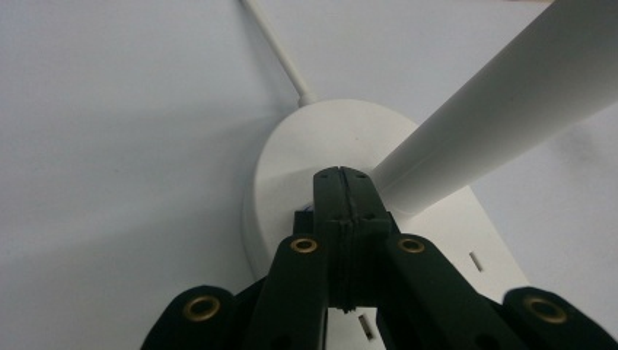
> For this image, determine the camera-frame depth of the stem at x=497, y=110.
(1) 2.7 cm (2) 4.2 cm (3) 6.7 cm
3
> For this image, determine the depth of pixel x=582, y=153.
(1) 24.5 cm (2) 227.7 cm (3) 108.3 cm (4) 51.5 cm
1
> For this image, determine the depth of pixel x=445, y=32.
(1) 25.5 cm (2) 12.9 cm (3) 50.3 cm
1
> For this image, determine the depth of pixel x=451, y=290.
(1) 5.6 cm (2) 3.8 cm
1
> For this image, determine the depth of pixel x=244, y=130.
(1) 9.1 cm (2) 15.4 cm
2
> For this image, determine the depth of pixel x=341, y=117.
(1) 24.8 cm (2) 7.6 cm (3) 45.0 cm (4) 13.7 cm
4
